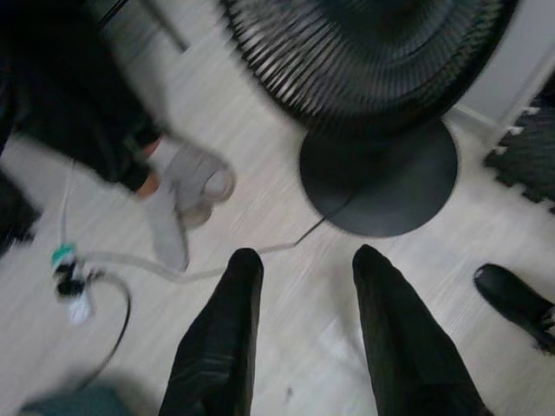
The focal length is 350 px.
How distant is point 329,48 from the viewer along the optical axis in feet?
1.165

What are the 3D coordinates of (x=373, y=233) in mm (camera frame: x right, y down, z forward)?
(183, 50, 704)

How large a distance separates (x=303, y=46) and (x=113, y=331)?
0.728 m

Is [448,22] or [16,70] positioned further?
[16,70]

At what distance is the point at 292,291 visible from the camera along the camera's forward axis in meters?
0.714

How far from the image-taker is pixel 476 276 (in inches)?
25.59

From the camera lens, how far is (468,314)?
0.634 meters

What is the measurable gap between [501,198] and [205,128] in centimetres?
66.8

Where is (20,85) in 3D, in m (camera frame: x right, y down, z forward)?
(-0.378, -0.179, 0.510)

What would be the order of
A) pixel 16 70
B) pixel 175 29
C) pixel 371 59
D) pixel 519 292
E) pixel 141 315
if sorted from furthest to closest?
pixel 175 29 → pixel 141 315 → pixel 519 292 → pixel 16 70 → pixel 371 59

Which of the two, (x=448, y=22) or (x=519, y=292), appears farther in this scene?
(x=519, y=292)

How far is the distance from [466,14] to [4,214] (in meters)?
0.989

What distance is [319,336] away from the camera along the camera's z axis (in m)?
0.680

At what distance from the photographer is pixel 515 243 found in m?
0.650

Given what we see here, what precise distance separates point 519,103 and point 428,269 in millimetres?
324

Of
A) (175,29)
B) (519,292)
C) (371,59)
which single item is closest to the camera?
(371,59)

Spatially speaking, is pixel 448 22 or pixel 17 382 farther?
pixel 17 382

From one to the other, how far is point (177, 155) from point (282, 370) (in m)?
0.498

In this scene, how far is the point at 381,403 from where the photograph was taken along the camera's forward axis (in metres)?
0.076

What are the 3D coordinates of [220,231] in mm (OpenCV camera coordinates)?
(-135, 53, 789)

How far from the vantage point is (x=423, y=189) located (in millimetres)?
707

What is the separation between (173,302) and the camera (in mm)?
767

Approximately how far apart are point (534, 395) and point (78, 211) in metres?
1.027
